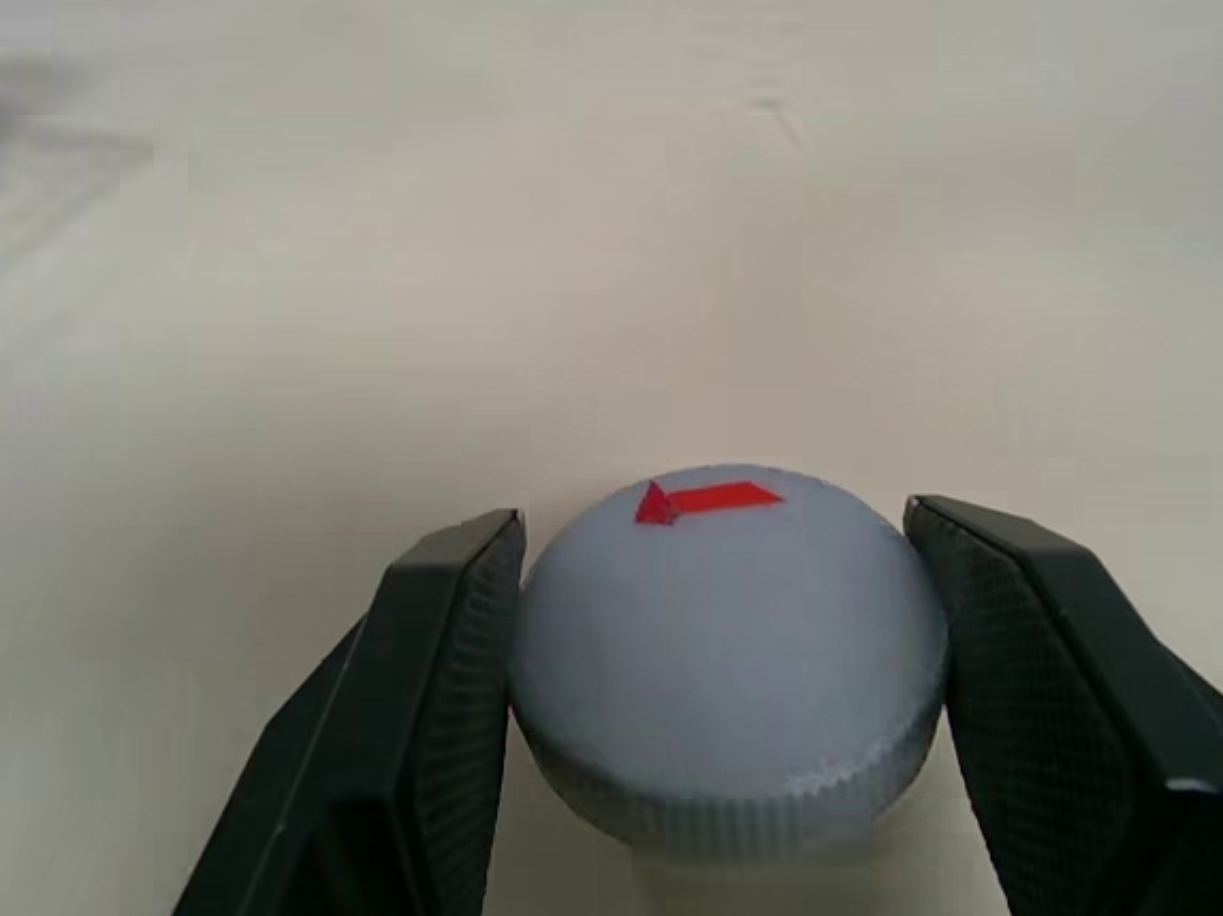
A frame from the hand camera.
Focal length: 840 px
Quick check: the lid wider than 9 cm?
No
